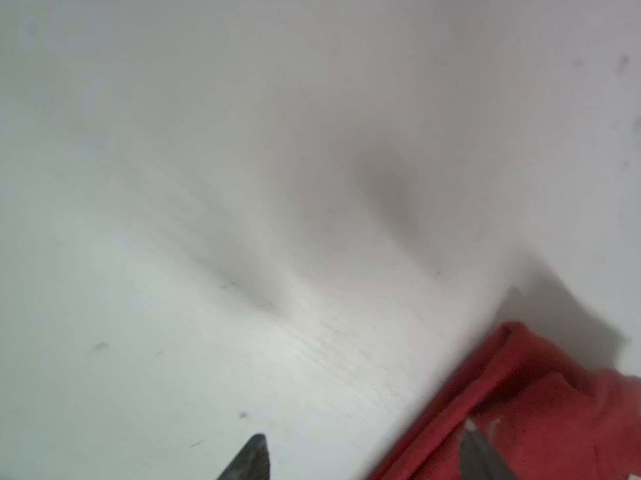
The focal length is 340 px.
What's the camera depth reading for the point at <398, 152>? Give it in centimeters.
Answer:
11.1
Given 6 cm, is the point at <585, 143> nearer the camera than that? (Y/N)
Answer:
N
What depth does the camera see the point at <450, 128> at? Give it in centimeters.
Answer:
10.9
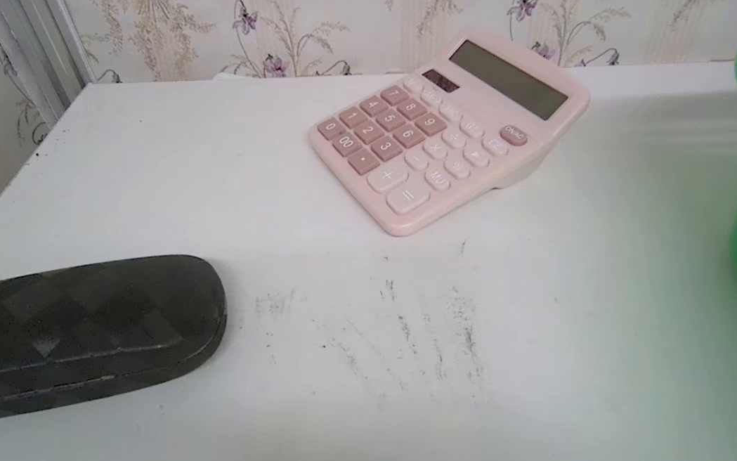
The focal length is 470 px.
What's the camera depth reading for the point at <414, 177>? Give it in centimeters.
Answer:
28.1
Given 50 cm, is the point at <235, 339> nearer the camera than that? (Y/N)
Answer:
Y
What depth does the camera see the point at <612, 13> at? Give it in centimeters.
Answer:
40.8
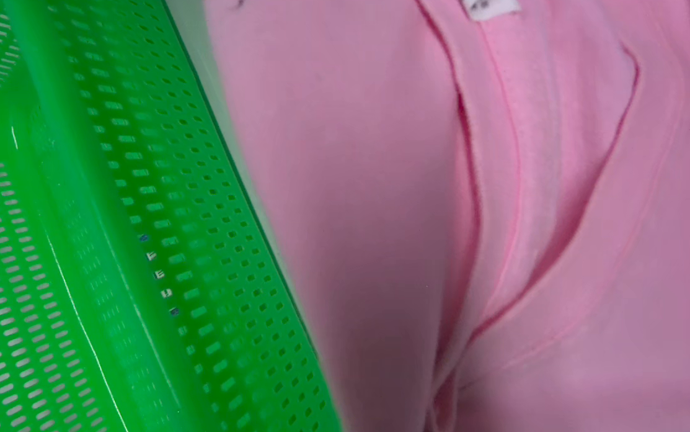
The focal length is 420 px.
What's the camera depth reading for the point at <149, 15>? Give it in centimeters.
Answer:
22.7
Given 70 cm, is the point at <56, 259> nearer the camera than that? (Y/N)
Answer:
Y
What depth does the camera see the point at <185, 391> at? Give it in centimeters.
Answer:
14.6
